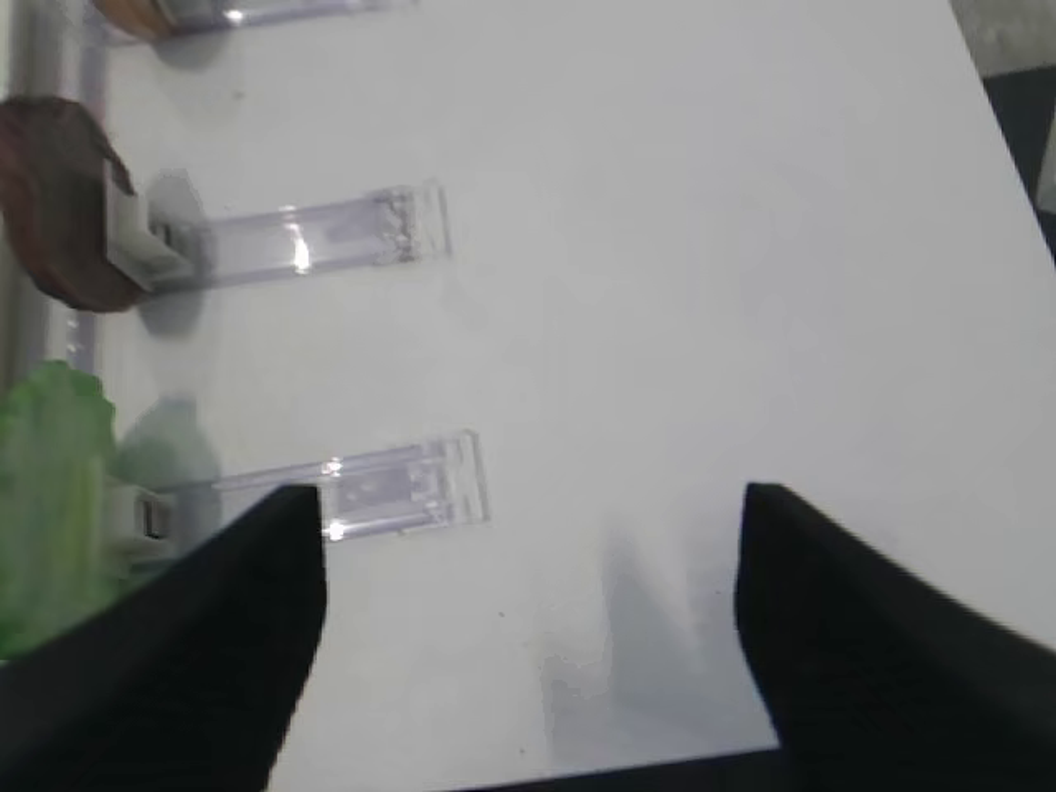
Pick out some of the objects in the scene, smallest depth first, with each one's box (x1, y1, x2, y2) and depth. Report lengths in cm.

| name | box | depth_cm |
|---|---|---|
| green plastic object | [0, 361, 120, 660] | 27.1 |
| brown round object | [0, 97, 144, 312] | 31.0 |
| clear plastic strip | [158, 431, 490, 544] | 34.4 |
| clear plastic strip | [155, 183, 450, 292] | 38.6 |
| clear plastic strip | [66, 2, 107, 375] | 42.5 |

